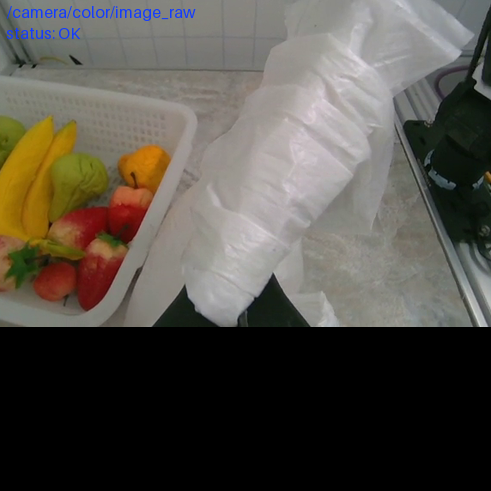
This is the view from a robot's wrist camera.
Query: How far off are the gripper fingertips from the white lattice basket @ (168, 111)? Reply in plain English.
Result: It measures 333 mm.
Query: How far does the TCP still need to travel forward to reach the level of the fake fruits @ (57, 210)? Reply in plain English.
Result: Around 238 mm forward.
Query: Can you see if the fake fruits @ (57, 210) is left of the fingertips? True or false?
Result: true
